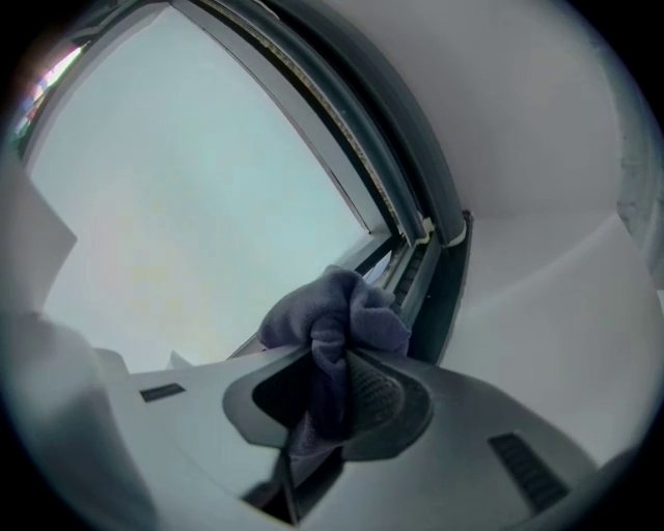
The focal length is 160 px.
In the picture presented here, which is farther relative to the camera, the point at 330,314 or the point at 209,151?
the point at 209,151

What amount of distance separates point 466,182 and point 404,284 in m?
0.19

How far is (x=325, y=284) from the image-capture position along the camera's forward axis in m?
0.11

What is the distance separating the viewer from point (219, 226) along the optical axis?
7.07 inches

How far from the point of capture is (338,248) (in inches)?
9.51

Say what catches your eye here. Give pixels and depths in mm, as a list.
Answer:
- bunched cloth (332, 316): 96 mm
- frame channel (415, 259): 153 mm

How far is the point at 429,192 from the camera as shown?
0.13 m

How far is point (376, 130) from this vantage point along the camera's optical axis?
107 millimetres

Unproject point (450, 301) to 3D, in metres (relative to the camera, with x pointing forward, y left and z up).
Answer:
(0.143, -0.125, -0.039)

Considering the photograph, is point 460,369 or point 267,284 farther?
point 267,284

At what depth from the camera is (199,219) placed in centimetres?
16.7

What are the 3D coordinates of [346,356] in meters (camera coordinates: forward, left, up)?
(0.095, -0.008, -0.061)

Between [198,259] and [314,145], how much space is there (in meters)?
0.22

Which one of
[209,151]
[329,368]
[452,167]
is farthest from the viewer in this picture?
[452,167]

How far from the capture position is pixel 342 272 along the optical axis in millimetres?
108

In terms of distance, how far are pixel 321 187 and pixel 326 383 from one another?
227 mm

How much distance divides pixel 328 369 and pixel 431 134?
221 millimetres

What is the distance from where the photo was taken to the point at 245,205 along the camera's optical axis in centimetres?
18.5
